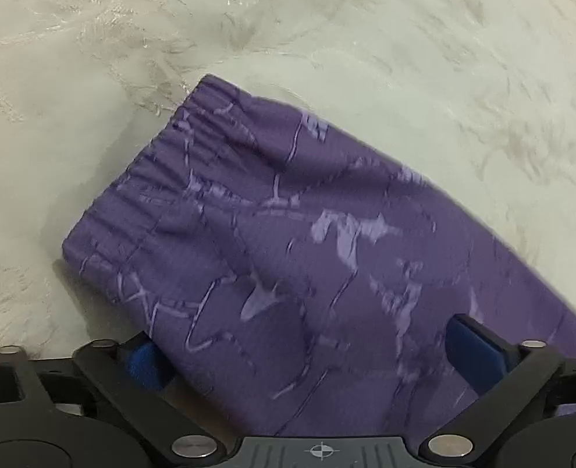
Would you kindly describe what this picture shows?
A purple piece of clothing with a pale, crackle-like pattern lies on a cream cloth, with a gripper's two blue-padded fingers in view at the bottom.

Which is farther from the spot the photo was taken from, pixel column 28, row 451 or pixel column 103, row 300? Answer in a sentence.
Between pixel column 103, row 300 and pixel column 28, row 451, the one that lies farther from the camera is pixel column 103, row 300.

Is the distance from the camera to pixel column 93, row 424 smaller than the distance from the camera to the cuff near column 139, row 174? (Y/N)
Y

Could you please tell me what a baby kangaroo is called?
A joey

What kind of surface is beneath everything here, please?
It is a pale cream, slightly wrinkled cloth surface.

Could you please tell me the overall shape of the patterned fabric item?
Long and tube-like

